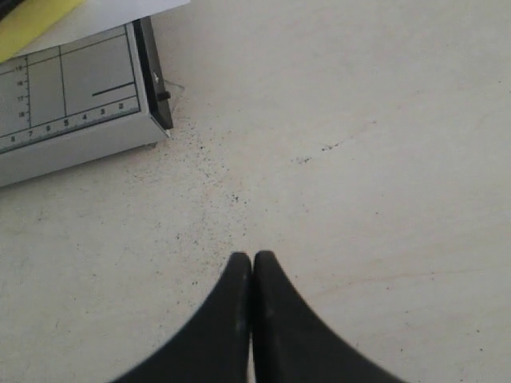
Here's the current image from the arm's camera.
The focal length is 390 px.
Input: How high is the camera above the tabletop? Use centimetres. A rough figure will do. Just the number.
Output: 21
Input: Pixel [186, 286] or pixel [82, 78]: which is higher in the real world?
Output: pixel [82, 78]
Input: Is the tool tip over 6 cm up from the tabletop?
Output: yep
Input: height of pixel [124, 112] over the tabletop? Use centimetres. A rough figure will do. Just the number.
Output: 4
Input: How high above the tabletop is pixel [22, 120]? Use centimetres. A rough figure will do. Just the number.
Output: 4
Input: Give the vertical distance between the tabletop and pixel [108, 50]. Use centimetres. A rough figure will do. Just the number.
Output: 4
